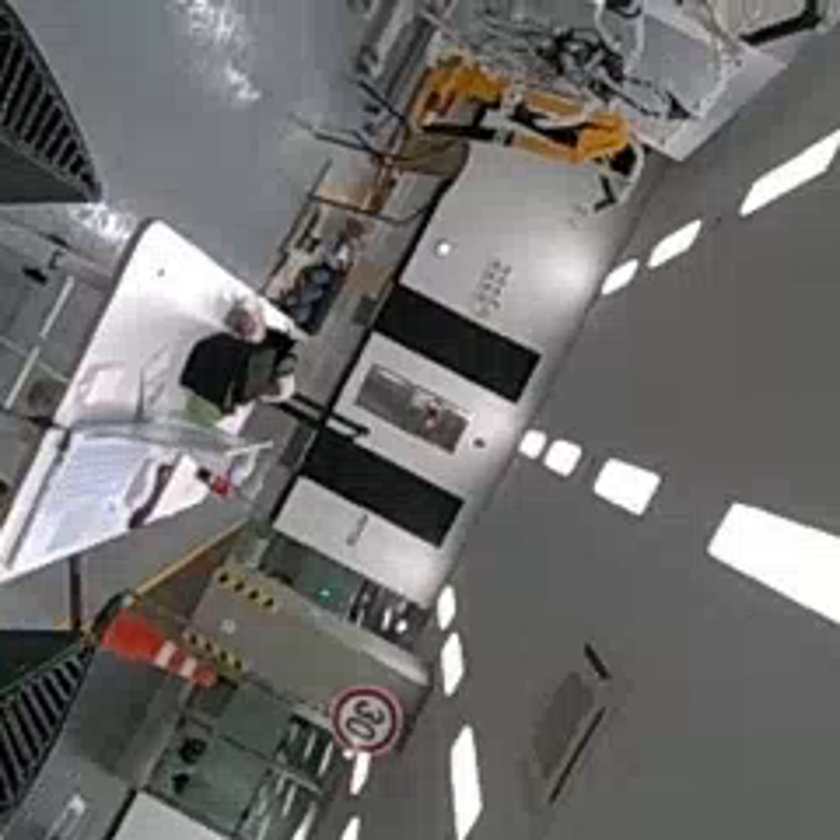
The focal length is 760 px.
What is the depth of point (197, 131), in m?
2.81
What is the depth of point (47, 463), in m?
1.10
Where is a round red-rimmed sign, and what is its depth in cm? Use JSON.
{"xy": [365, 722], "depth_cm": 505.4}
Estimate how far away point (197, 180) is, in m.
2.99
